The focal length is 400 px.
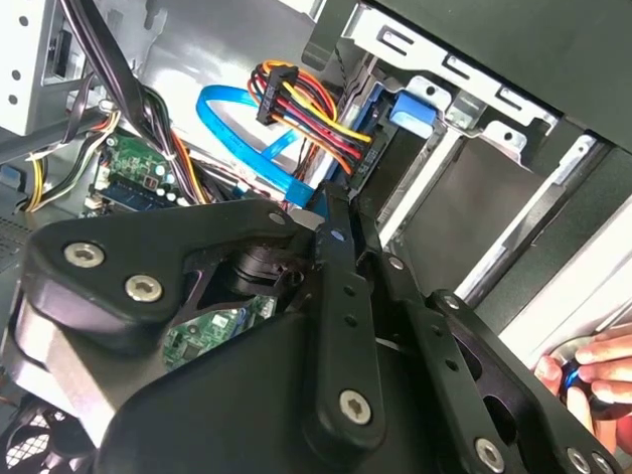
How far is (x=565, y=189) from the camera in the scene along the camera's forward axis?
15.0 cm

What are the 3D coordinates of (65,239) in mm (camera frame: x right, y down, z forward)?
(-44, 0, 70)

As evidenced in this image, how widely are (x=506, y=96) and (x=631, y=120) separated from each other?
42 millimetres

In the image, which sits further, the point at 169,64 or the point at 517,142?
the point at 169,64

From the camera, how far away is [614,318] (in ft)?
1.255

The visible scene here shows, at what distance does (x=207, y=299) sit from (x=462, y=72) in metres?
0.111

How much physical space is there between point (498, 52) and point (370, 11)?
0.143 ft

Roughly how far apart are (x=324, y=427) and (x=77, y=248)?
51 millimetres

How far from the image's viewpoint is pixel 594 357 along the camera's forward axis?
1.181ft

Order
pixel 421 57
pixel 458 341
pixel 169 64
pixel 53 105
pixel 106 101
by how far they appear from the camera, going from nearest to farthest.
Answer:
pixel 458 341 → pixel 421 57 → pixel 53 105 → pixel 106 101 → pixel 169 64

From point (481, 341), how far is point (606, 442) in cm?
41.2

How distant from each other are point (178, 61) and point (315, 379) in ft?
0.970

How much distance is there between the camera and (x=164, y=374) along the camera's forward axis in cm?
6.7

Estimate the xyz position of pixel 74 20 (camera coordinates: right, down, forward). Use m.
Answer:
(-0.104, -0.094, 0.170)

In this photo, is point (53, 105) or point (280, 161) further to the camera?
point (280, 161)

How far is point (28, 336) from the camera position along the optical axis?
7.0 centimetres

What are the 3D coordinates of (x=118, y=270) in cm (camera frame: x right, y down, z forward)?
(-3.5, 0.6, 6.9)

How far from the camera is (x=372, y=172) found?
0.552 feet

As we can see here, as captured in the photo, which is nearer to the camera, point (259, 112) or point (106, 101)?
point (259, 112)

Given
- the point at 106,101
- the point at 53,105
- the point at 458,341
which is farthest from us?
the point at 106,101

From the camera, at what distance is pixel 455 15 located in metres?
0.124

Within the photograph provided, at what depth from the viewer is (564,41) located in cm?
12.5

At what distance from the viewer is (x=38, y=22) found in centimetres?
14.1
